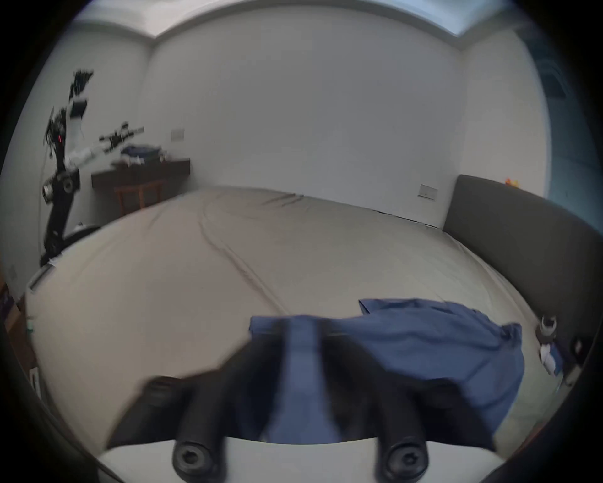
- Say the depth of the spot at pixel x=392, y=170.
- approx. 112.9 cm
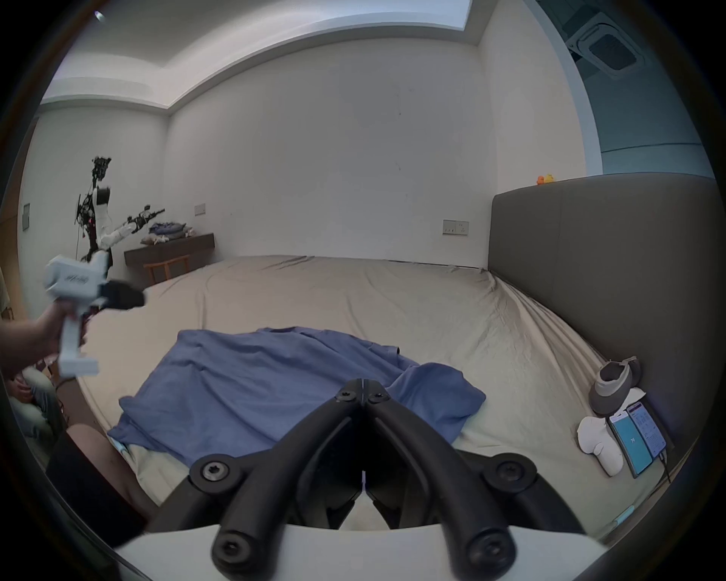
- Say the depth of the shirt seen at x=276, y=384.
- approx. 32.9 cm
